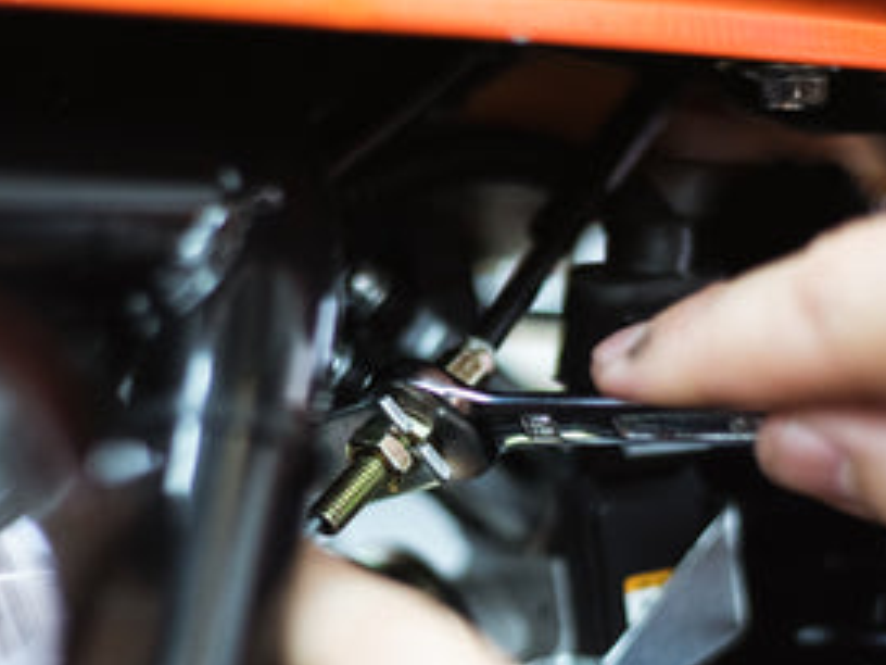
Work out how far the gray wrench is from the camera's viewpoint. Answer: About 10 inches
